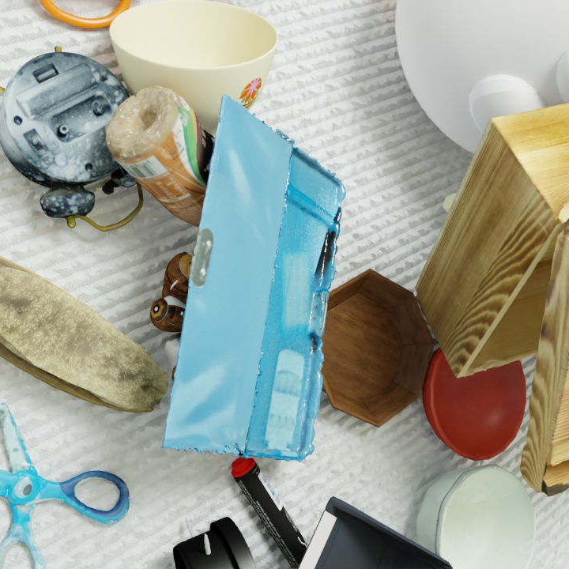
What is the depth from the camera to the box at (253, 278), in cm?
51.6
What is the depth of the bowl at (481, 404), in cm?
68.1
